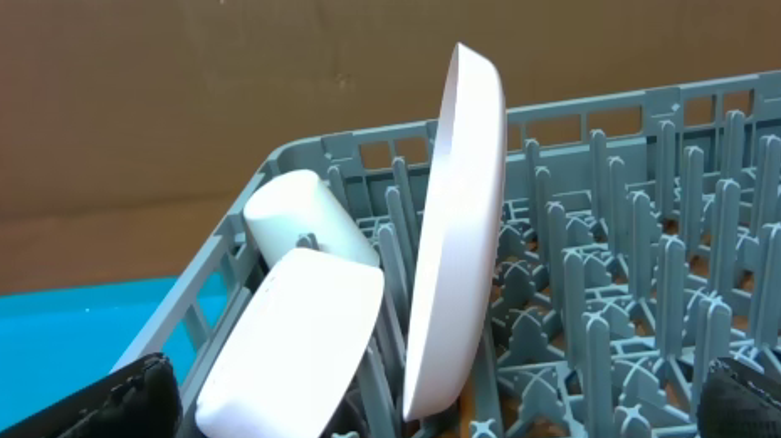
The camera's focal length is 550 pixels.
**Question:** Give me the range from the camera to the plate near (462, 212). Roughly is fine. Say it as you would aloud.
**Answer:** twenty centimetres

